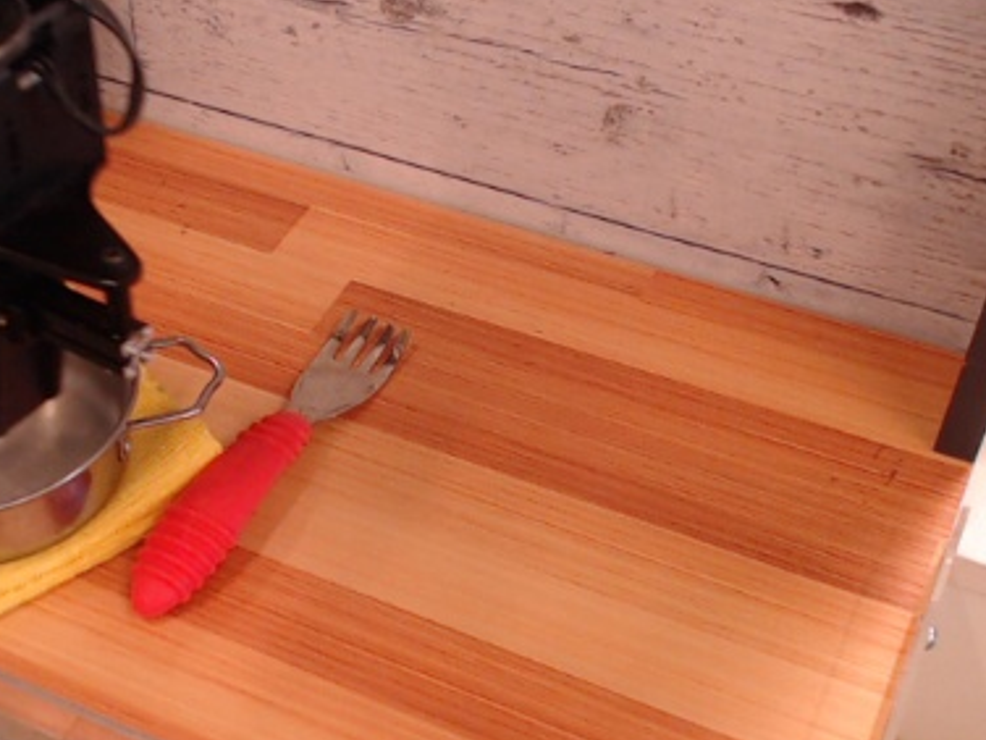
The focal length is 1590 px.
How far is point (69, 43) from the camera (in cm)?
36.4
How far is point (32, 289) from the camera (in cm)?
38.0
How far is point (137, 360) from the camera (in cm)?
37.4
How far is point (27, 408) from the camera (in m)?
0.413
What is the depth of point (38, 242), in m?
0.365
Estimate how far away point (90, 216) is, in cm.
37.2
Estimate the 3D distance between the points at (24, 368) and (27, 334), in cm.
2.1
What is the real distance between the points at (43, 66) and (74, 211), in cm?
3.4
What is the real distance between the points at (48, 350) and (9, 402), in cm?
2.1
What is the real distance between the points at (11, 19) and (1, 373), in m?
0.085
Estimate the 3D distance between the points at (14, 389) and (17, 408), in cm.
0.8
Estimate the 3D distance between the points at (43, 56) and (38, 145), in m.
0.021
